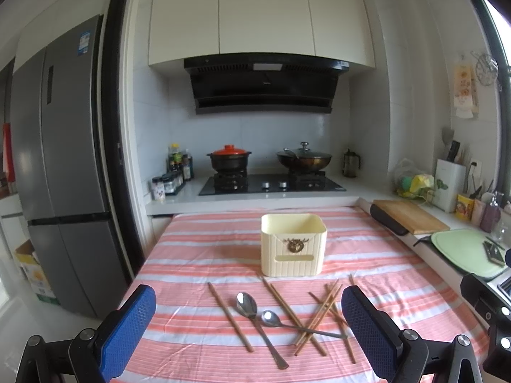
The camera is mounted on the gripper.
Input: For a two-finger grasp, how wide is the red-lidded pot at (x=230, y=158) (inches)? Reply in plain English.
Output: Edge to edge, the red-lidded pot at (x=230, y=158) spans 8.0 inches.
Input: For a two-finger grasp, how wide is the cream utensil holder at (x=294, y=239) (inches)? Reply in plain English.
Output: Edge to edge, the cream utensil holder at (x=294, y=239) spans 6.2 inches.
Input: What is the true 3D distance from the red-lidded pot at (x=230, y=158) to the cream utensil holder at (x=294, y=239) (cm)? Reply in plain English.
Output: The 3D distance between the red-lidded pot at (x=230, y=158) and the cream utensil holder at (x=294, y=239) comes to 76.2 centimetres.
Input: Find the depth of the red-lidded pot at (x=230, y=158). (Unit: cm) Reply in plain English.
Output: The red-lidded pot at (x=230, y=158) lies at roughly 114.0 centimetres from the camera.
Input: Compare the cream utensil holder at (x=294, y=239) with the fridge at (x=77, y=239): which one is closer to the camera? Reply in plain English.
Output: In the depth comparison of the cream utensil holder at (x=294, y=239) and the fridge at (x=77, y=239), the closer one is the cream utensil holder.
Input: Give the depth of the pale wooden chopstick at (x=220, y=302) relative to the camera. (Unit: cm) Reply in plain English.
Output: Looking through the camera, the pale wooden chopstick at (x=220, y=302) is about 48.1 centimetres away.
